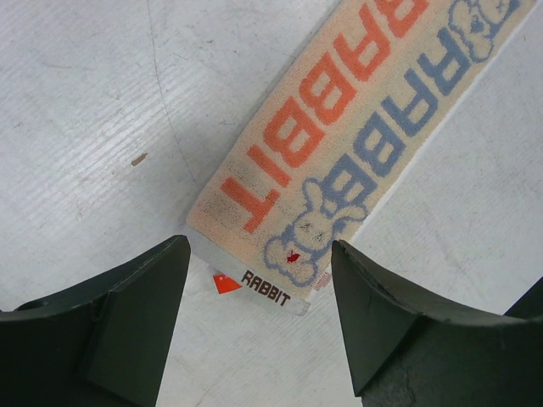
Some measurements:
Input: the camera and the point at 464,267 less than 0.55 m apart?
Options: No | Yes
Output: Yes
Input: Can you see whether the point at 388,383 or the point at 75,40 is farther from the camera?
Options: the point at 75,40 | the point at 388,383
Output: the point at 75,40
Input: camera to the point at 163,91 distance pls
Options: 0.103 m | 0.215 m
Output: 0.215 m
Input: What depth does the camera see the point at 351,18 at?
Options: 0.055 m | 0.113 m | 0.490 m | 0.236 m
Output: 0.236 m
